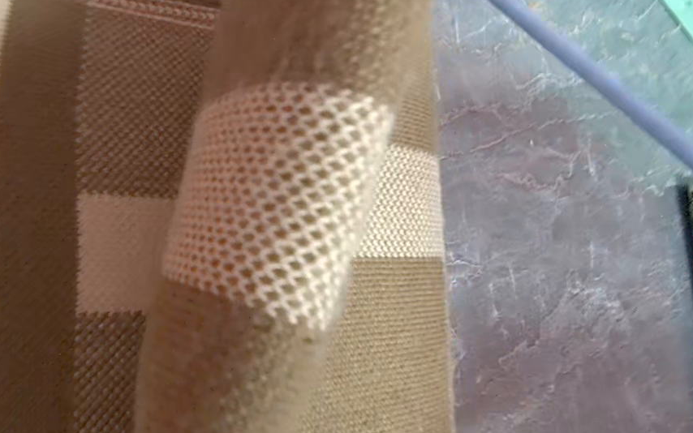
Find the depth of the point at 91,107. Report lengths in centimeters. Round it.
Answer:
14
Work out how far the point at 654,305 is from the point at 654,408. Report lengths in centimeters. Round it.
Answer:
5
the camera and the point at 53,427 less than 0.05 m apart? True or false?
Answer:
False.
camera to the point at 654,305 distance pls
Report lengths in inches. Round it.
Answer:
14
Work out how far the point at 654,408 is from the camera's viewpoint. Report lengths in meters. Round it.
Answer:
0.34
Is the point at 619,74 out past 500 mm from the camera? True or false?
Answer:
False.
